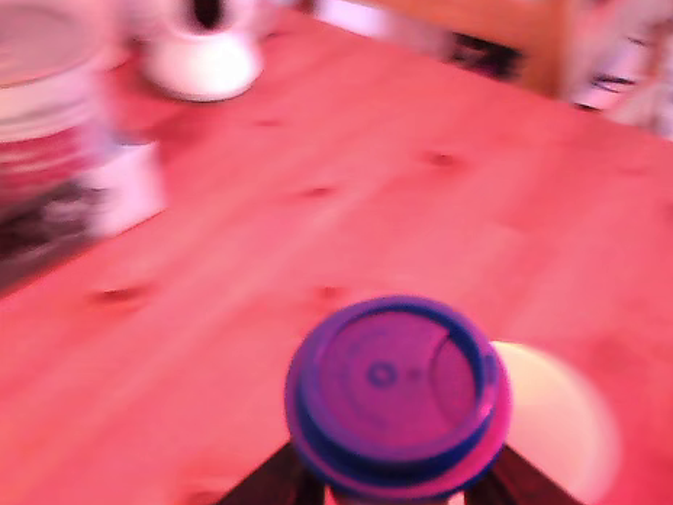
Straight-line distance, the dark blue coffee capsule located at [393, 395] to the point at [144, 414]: 27.1 cm.
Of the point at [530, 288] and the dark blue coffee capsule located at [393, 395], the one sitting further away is the point at [530, 288].
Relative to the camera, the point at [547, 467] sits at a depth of 25.3 cm.
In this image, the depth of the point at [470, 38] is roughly 78.4 cm.
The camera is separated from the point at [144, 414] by 33.4 cm.
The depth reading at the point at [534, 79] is 74.4 cm.
